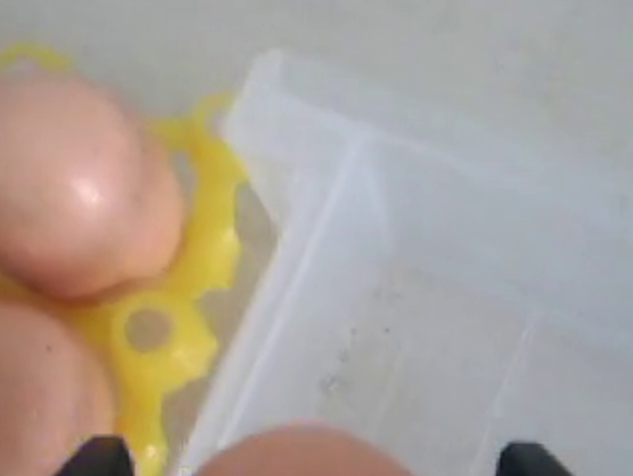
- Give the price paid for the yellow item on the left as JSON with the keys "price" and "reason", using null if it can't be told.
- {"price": null, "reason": "The price can't be told from the photo."}
- how far behind the yellow tray near 158,335, depth-wise, is the point at 470,91? Report lengths in cm. Roughly is fine.
- Approximately 6 centimeters.
- Pick the nearer of the point at 611,7 and the point at 293,245.
- The point at 293,245.
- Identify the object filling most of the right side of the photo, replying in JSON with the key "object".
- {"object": "translucent plastic container"}
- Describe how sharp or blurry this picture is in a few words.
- Soft and somewhat blurry
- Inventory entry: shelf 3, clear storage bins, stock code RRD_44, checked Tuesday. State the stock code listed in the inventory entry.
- The stock code is RRD_44.
- which of the point at 277,160 and the point at 492,41 does the camera see from farther away
- The point at 492,41.
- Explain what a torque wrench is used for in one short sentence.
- A torque wrench is used to tighten a fastener to a specific torque.
